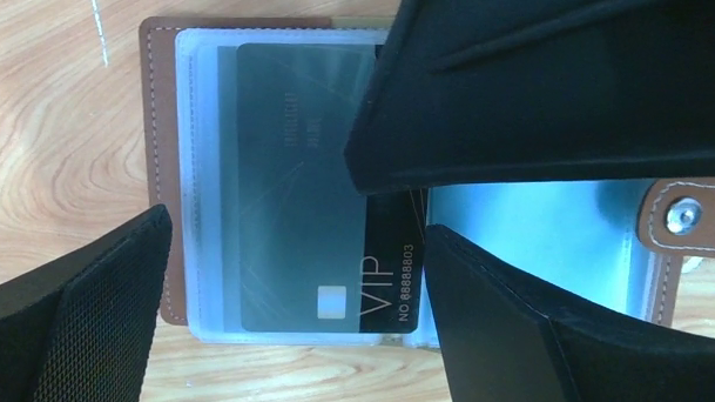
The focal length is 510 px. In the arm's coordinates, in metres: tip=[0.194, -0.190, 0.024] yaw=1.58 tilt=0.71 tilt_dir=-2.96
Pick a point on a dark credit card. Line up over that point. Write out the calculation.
Dark credit card: at (285, 155)
Spot straight below the gripper: (296, 235)
Offset right in the image: about -0.003 m
Offset up in the image: about 0.024 m
Image right, in the arm's axes = (cos(yaw), sin(yaw)) = (cos(1.58), sin(1.58)) = (-0.009, 1.000)
Image up, in the arm's axes = (-sin(yaw), cos(yaw)) = (-1.000, -0.009)
Move = offset right * image right + offset up * image up = -0.003 * (-0.009, 1.000) + 0.024 * (-1.000, -0.009) = (-0.024, -0.003) m
New position = tip + move = (0.194, -0.190) + (-0.024, -0.003) = (0.170, -0.193) m
Length of the move = sqrt((-0.024)^2 + (-0.003)^2) = 0.024 m
Lined up already (within 0.02 m)? 0.024 >= 0.02, so no
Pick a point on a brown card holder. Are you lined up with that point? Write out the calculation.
Brown card holder: at (159, 120)
Spot straight below the gripper: (296, 235)
Offset right in the image: about -0.044 m
Offset up in the image: about 0.032 m
Image right, in the arm's axes = (cos(yaw), sin(yaw)) = (cos(1.58), sin(1.58)) = (-0.009, 1.000)
Image up, in the arm's axes = (-sin(yaw), cos(yaw)) = (-1.000, -0.009)
Move = offset right * image right + offset up * image up = -0.044 * (-0.009, 1.000) + 0.032 * (-1.000, -0.009) = (-0.032, -0.044) m
New position = tip + move = (0.194, -0.190) + (-0.032, -0.044) = (0.162, -0.234) m
Length of the move = sqrt((-0.032)^2 + (-0.044)^2) = 0.054 m
Lined up (within 0.02 m)? 0.054 >= 0.02, so no
